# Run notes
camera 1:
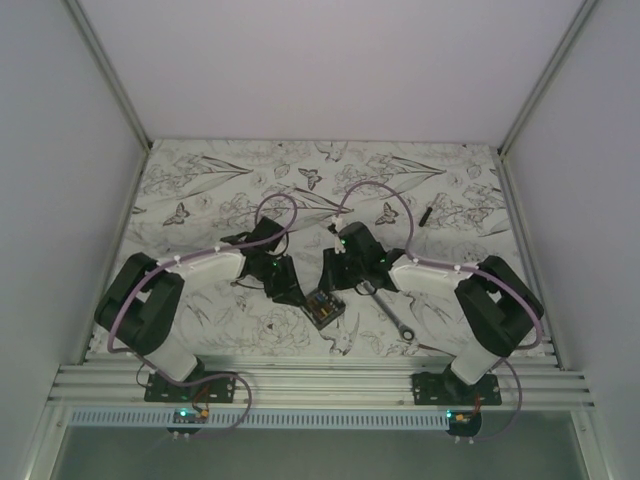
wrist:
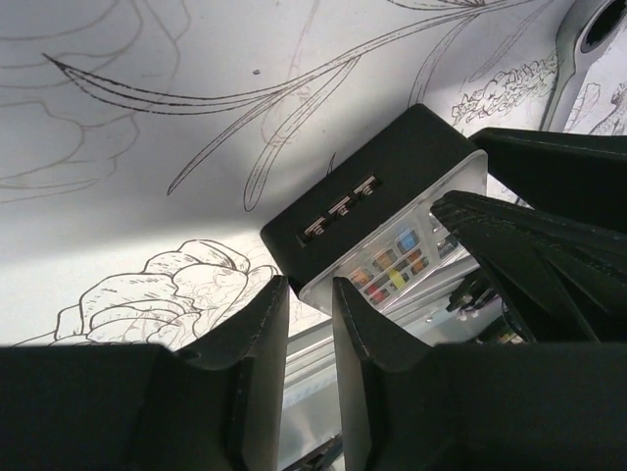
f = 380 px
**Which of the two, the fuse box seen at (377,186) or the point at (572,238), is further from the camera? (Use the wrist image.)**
The fuse box seen at (377,186), by depth.

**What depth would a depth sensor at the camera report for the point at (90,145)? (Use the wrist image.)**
It's about 3.8 inches away.

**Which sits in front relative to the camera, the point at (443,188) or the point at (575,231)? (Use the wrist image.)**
Should be the point at (575,231).

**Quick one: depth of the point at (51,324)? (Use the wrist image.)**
Looks like 5.3 inches.

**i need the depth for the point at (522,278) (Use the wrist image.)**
Estimated at 5.4 inches.

